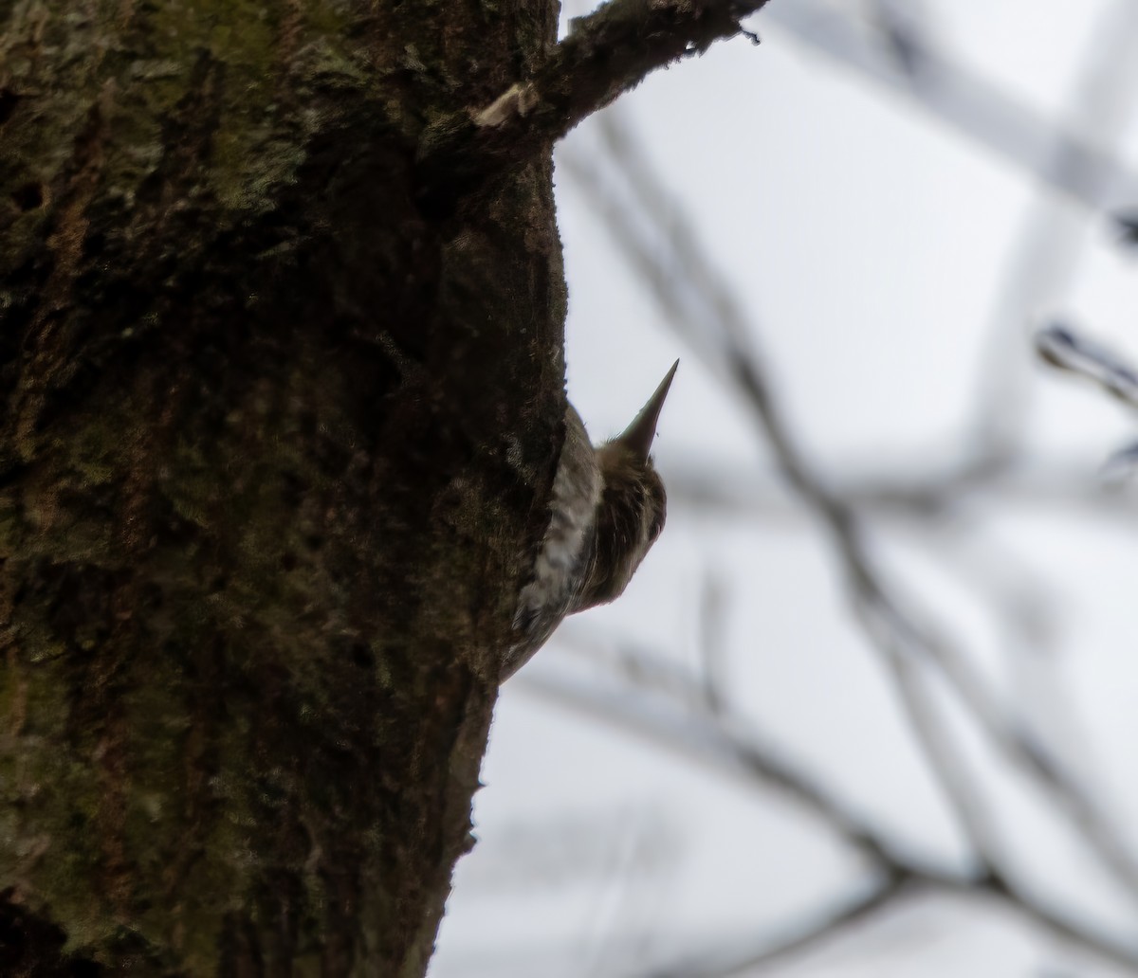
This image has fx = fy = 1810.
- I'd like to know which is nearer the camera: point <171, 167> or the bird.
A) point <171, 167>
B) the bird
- A
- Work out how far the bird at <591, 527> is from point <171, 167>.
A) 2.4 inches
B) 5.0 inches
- B
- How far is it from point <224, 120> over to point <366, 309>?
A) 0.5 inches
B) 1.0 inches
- B
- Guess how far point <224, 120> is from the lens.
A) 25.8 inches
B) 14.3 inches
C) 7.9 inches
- C
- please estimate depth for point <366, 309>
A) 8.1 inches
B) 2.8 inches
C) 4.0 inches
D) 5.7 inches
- A
